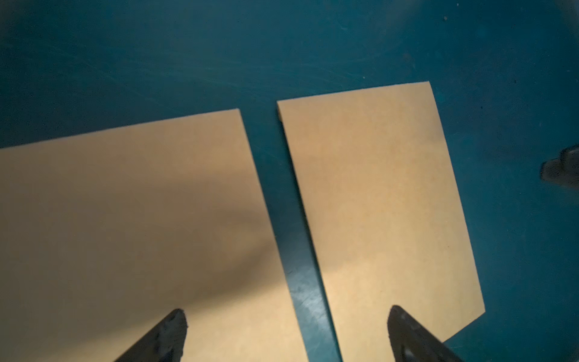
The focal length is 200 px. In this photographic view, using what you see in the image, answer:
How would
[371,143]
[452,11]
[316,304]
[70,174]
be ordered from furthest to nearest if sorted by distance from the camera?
[452,11] > [371,143] > [316,304] > [70,174]

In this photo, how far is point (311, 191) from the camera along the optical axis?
0.550 feet

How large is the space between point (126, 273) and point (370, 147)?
0.209m

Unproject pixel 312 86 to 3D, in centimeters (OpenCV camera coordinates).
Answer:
(2.4, -9.0, 17.7)

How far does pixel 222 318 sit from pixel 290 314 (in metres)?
0.051

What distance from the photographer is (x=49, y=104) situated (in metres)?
0.126

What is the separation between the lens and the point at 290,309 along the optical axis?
0.156 meters

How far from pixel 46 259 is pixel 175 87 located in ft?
0.420

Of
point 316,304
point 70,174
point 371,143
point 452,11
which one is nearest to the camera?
point 70,174

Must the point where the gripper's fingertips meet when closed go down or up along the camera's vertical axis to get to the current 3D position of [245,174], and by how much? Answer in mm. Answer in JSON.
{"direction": "up", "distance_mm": 66}

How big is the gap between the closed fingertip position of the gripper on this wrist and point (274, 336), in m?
0.074

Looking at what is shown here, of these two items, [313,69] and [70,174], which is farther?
[313,69]

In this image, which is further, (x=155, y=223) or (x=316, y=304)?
(x=316, y=304)

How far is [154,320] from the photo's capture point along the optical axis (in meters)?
0.132

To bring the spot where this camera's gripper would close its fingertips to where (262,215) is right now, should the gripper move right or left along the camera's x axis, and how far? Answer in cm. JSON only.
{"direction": "left", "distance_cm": 1.8}

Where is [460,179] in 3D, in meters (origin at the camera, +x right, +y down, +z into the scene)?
(0.187, -0.017, 0.216)

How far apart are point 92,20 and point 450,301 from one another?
36.3 cm

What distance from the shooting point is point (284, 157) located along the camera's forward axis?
6.51 inches

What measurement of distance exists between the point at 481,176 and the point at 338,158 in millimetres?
180

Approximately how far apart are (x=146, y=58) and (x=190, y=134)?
0.190 feet

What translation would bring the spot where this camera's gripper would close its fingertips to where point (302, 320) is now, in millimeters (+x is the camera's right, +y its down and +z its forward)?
(13, 41, 64)

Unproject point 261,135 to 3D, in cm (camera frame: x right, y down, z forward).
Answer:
(-1.9, -4.5, 16.1)

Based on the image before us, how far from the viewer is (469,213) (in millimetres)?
216

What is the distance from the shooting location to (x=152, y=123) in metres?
0.140

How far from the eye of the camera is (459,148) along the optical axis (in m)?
0.219

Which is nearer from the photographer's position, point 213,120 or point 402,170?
point 213,120

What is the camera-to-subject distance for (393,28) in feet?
0.677
